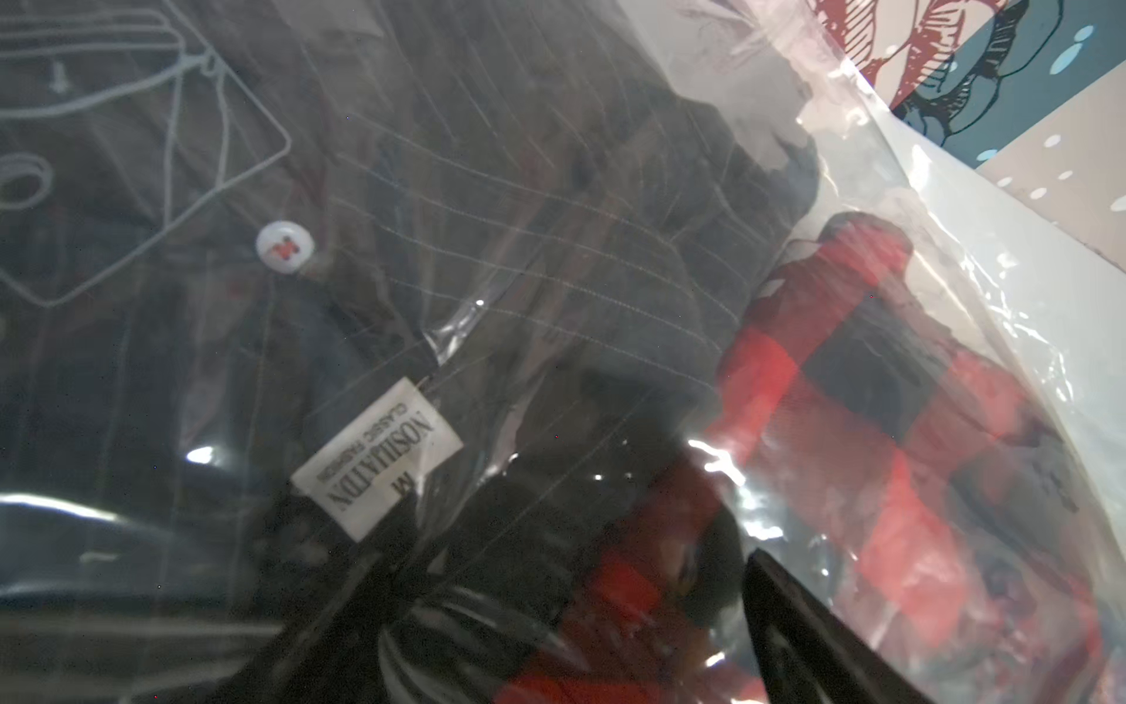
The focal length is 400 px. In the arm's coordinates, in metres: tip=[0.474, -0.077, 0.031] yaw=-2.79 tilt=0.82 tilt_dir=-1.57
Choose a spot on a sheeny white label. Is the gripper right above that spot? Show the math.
Sheeny white label: at (365, 470)
Where the gripper would land: (560, 567)
Error right in the image ≈ -0.046 m
Error up in the image ≈ 0.021 m
Image right, in the arm's axes = (cos(yaw), sin(yaw)) = (cos(-2.79), sin(-2.79)) = (-0.939, -0.344)
Image up, in the arm's axes = (-sin(yaw), cos(yaw)) = (0.344, -0.939)
Move = error right · image right + error up · image up = -0.046 · (-0.939, -0.344) + 0.021 · (0.344, -0.939) = (0.050, -0.004) m
Goal = tip + move = (0.474, -0.077) + (0.050, -0.004) = (0.524, -0.081) m
Length of the move = √(0.050² + (-0.004)²) = 0.050 m
Lined up (within 0.02 m)? 0.050 ≥ 0.02, so no
